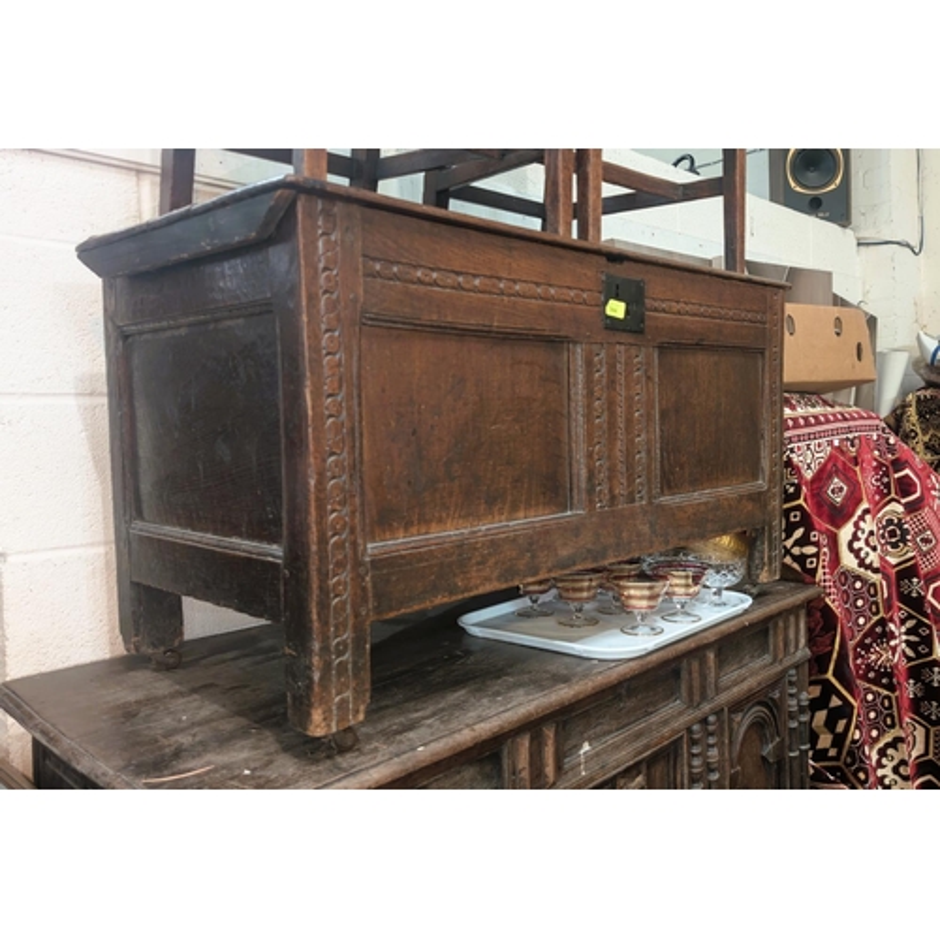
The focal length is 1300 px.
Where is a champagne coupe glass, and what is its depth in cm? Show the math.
Pixel: (578, 595)
Edges: (576, 625), (581, 572)
Apparent size = sqrt((581 - 576)^2 + (625 - 572)^2) = 53 px
Actual size: about 8.1 cm
Distance = focal length * actual size / apparent size = 1300 * 8.1 / 53 = 198.7 cm
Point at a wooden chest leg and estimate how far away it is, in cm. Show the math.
Pixel: (324, 478)
Edges: (316, 200), (339, 745)
Apparent size = sqrt((339 - 316)^2 + (745 - 200)^2) = 545 px
Actual size: about 61.7 cm
Distance = focal length * actual size / apparent size = 1300 * 61.7 / 545 = 147.2 cm
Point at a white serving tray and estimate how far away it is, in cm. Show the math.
Pixel: (600, 632)
Edges: (465, 628), (751, 602)
Apparent size = sqrt((751 - 465)^2 + (628 - 602)^2) = 287 px
Actual size: about 42.6 cm
Distance = focal length * actual size / apparent size = 1300 * 42.6 / 287 = 193.0 cm
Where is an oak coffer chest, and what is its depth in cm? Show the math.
Pixel: (412, 418)
Edges: (113, 429), (779, 395)
Apparent size = sqrt((779 - 113)^2 + (429 - 395)^2) = 667 px
Actual size: about 83.4 cm
Distance = focal length * actual size / apparent size = 1300 * 83.4 / 667 = 162.5 cm
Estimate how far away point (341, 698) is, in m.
1.490
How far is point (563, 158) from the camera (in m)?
1.816
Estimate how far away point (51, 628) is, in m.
1.850
